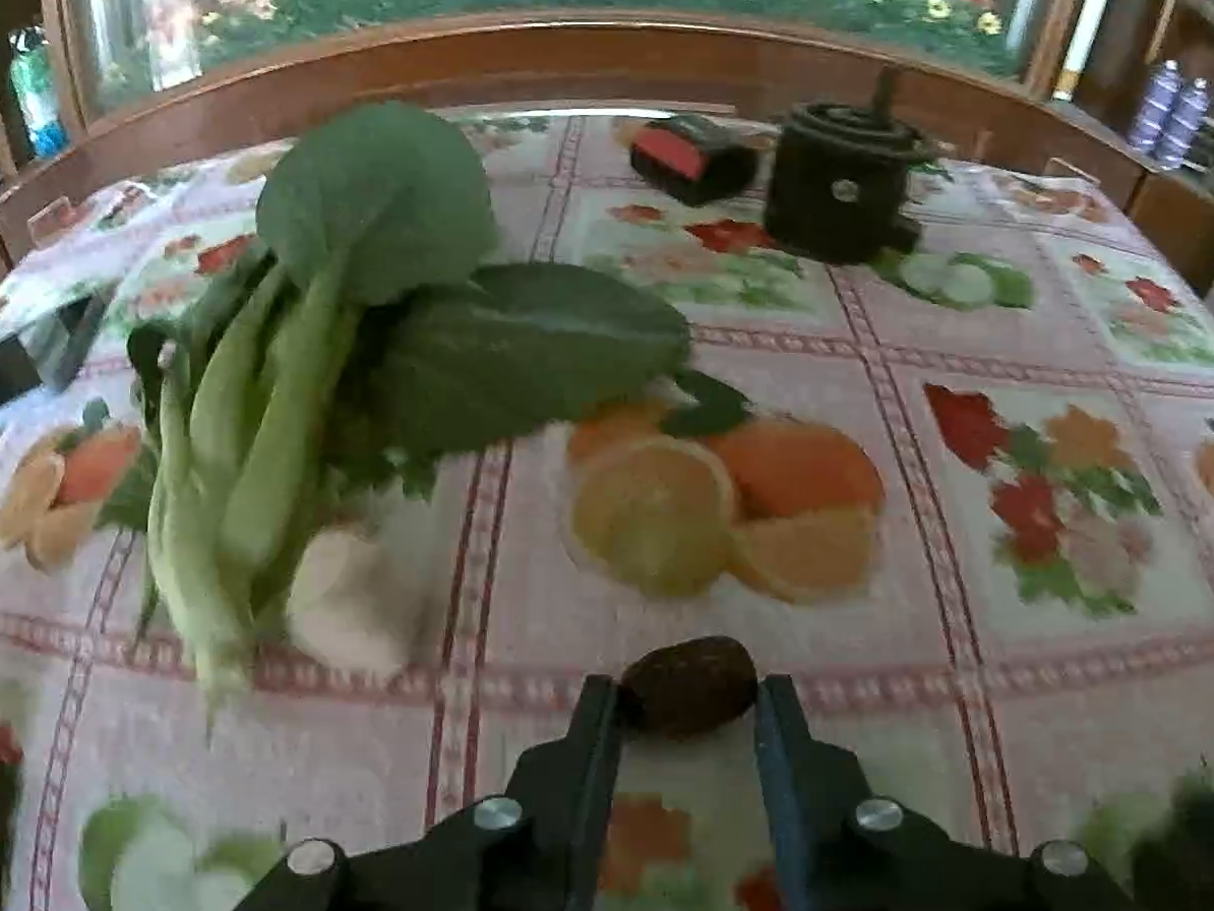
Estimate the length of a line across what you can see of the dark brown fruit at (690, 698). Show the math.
Actual size ≈ 1.9 cm
Opposite edges: (675, 645), (701, 733)
Apparent size = sqrt((701 - 675)^2 + (733 - 645)^2) = 92 px
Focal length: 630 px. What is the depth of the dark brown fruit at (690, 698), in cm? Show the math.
Distance from the camera = focal length * actual size / apparent size = 630 * 1.9 / 92 = 13.0 cm
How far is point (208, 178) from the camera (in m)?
0.26
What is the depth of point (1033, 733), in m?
0.14
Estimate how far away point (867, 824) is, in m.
0.08
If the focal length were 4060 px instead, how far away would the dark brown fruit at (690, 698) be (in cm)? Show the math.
Distance from the camera = focal length * actual size / apparent size = 4060 * 1.9 / 92 = 83.8 cm
